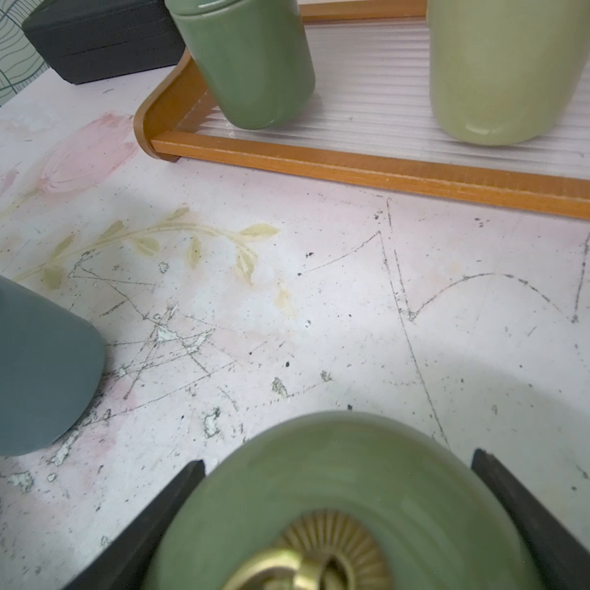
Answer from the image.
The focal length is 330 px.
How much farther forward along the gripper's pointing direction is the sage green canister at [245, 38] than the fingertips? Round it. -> 16 cm
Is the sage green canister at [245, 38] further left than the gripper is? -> yep
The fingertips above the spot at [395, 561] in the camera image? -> yep
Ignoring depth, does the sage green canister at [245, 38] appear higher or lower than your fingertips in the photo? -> higher
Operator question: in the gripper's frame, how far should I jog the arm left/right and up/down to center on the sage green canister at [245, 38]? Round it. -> 5 cm to the left / 12 cm up
